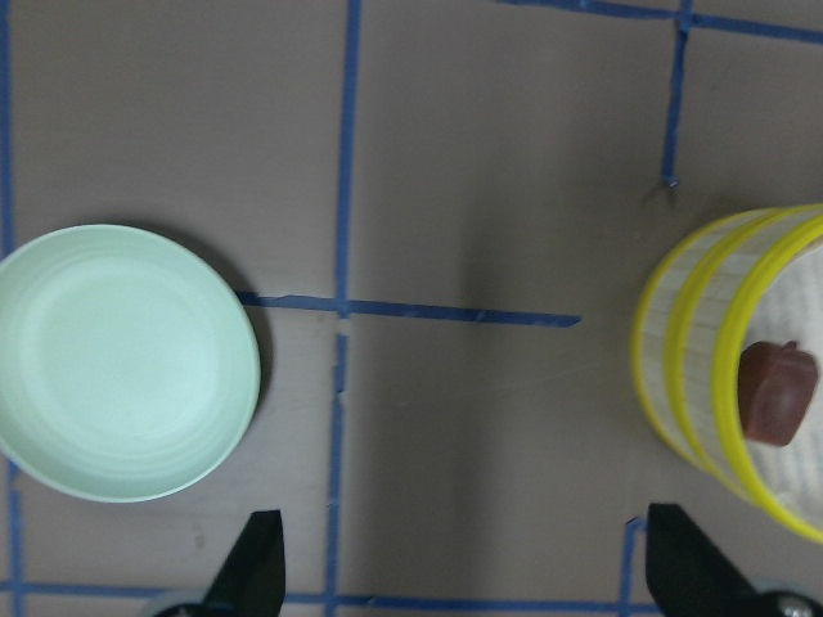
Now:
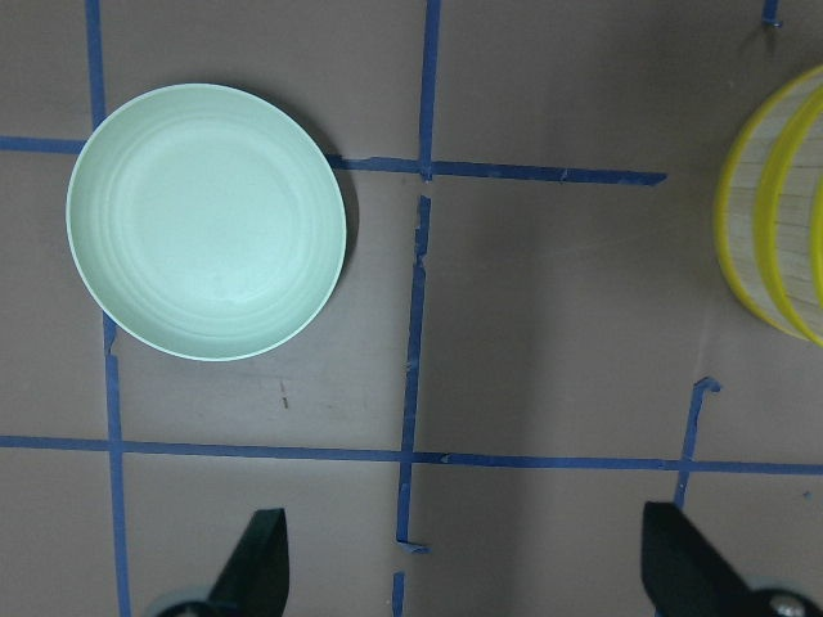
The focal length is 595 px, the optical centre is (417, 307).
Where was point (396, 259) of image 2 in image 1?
[315, 395]
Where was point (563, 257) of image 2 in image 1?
[484, 395]
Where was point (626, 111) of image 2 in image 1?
[541, 255]
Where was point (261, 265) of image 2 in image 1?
[176, 401]
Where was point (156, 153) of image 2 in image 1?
[73, 291]
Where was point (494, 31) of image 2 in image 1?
[410, 180]
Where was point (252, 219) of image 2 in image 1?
[168, 355]
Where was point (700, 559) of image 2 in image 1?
on the gripper
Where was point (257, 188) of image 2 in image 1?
[174, 325]
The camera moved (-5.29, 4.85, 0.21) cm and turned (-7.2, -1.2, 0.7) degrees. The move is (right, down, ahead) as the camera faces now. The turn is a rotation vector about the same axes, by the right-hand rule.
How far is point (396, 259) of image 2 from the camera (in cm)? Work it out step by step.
In image 1: (315, 395)
Lens distortion: small
Corrected for the turn = (315, 395) rotated by (7.2, 1.2, -0.7) degrees = (329, 321)
Parallax in x = 329 - 396 = -67 px
Pixels from centre = 329 - 417 = -88 px
Depth = (focal length * move right - pixels from centre * move ahead) / parallax = (595 * (-5.29) - (-88) * 0.21) / (-67) = (-3147.55 - (-18.48)) / (-67) = -3129.07 / (-67) = 46.7 cm
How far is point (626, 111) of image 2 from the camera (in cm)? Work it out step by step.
In image 1: (541, 255)
Lens distortion: small
Corrected for the turn = (541, 255) rotated by (7.2, 1.2, -0.7) degrees = (555, 176)
Parallax in x = 555 - 626 = -71 px
Pixels from centre = 555 - 417 = 138 px
Depth = (focal length * move right - pixels from centre * move ahead) / parallax = (595 * (-5.29) - 138 * 0.21) / (-71) = (-3147.55 - 28.98) / (-71) = -3176.53 / (-71) = 44.7 cm
